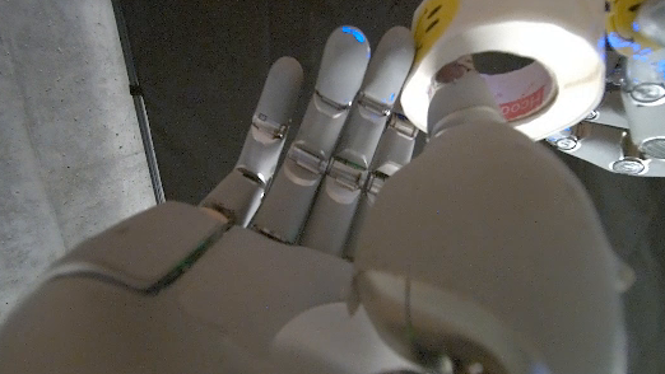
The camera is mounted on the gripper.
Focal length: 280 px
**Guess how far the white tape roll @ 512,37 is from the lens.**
8.6 centimeters

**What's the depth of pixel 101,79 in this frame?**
71.5 centimeters

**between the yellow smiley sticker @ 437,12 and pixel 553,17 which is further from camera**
the yellow smiley sticker @ 437,12

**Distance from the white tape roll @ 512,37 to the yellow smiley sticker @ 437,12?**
2.8 centimeters

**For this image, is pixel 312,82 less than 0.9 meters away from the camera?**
yes

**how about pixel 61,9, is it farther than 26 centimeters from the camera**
yes

